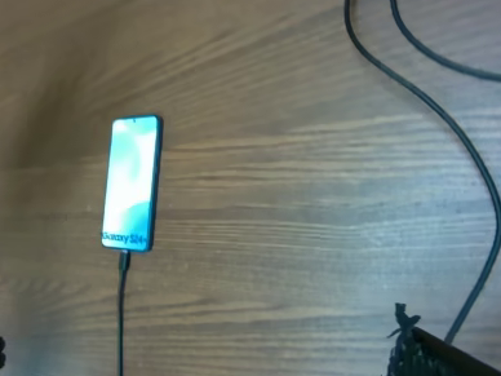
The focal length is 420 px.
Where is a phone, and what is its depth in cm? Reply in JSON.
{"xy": [128, 221], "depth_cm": 49.0}
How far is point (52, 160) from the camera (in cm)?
59.3
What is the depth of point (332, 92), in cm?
38.2
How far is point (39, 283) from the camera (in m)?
0.579
